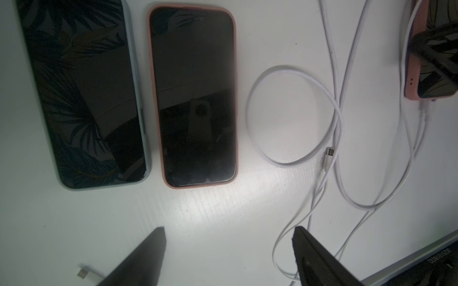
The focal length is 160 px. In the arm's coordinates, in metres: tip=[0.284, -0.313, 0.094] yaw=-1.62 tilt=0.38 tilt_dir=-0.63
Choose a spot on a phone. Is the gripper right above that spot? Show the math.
Phone: pixel (191, 32)
Going straight down, the gripper lands at: (213, 184)
Error right in the image ≈ -0.016 m
Error up in the image ≈ 0.129 m
Image right, in the arm's axes = (cos(yaw), sin(yaw)) = (cos(-1.62), sin(-1.62)) = (-0.049, -0.999)
Image up, in the arm's axes = (-sin(yaw), cos(yaw)) = (0.999, -0.049)
Move = error right * image right + error up * image up = -0.016 * (-0.049, -0.999) + 0.129 * (0.999, -0.049) = (0.130, 0.010) m
Goal = tip + move = (0.284, -0.313) + (0.130, 0.010) = (0.414, -0.303) m
Length of the move = sqrt(0.130^2 + 0.010^2) = 0.130 m
Lined up (within 0.02 m)? 0.130 >= 0.02, so no
